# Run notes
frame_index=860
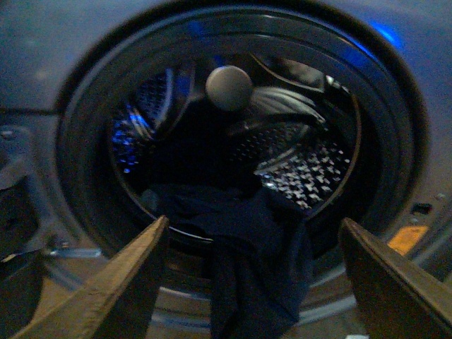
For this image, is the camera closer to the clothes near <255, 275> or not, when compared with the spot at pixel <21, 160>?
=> no
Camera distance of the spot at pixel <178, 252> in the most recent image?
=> 42.2cm
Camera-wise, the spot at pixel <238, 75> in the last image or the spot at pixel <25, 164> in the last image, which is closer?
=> the spot at pixel <25, 164> in the last image
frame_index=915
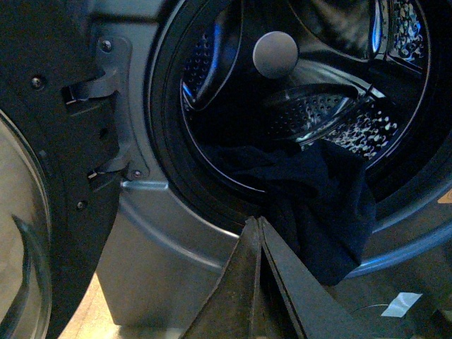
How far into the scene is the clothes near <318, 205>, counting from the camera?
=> 39.5cm
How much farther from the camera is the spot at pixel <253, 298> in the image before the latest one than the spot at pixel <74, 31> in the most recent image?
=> 15.7cm
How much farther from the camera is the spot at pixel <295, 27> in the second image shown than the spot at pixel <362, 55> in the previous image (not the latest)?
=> 41.1cm
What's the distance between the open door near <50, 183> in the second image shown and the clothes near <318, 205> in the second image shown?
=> 32.3cm
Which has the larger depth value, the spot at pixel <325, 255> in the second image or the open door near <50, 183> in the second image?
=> the spot at pixel <325, 255> in the second image
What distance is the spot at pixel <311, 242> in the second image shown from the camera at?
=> 37.7cm
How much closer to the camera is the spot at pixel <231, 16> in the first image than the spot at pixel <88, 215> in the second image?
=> 7.5cm
